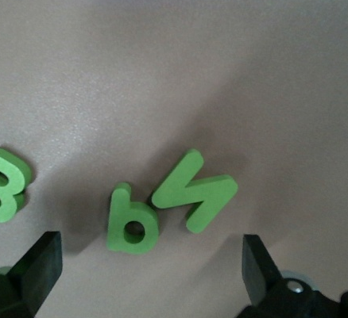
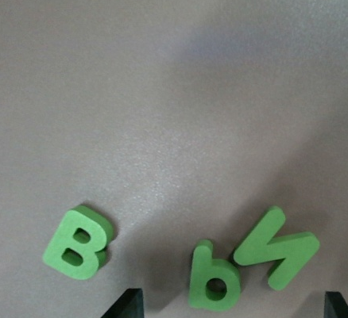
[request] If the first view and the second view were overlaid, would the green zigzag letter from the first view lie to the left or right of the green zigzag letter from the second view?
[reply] left
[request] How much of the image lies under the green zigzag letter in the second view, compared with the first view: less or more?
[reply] less
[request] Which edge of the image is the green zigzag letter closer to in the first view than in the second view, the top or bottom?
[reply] top
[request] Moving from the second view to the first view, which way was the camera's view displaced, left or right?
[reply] right
